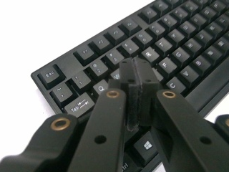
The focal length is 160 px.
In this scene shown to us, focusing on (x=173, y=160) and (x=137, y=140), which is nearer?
(x=173, y=160)

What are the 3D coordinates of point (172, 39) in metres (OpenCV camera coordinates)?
(0.059, -0.048, 0.155)

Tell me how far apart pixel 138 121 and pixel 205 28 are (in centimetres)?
13.8

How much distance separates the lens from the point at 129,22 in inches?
6.45

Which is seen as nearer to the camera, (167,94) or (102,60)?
(167,94)

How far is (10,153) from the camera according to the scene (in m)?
0.13

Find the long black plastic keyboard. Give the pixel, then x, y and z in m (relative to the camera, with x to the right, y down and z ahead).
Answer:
[185, 46], at (0.071, -0.040, 0.153)

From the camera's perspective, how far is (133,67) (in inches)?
4.00

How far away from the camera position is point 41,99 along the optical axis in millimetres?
151

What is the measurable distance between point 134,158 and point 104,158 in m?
0.08

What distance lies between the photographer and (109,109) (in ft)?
0.23

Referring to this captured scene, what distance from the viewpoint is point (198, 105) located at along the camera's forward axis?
0.13 meters

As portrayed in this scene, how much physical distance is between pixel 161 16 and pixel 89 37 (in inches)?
3.39

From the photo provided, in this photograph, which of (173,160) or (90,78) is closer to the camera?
(173,160)

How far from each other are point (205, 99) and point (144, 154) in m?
0.07

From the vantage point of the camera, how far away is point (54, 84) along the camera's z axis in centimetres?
13.8

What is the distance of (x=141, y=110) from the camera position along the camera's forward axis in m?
0.09

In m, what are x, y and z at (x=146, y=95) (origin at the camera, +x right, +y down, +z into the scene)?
(0.017, 0.005, 0.084)
